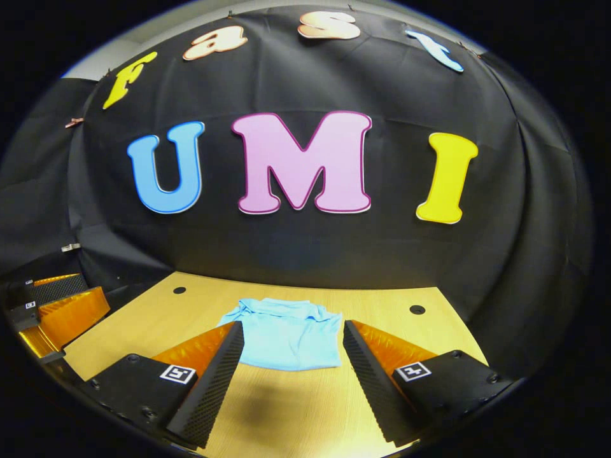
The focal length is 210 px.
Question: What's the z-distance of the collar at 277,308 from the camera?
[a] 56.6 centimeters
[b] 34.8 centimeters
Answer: a

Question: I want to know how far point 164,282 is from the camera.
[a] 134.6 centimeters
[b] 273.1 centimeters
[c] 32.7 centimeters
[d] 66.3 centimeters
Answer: d

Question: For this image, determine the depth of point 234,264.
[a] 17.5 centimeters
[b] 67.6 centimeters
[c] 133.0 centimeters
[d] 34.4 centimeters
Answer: b

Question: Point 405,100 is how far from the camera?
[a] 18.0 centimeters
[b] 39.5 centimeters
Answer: b

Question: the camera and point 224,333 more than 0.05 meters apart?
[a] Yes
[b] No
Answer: a

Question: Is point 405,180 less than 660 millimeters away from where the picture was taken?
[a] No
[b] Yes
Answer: b

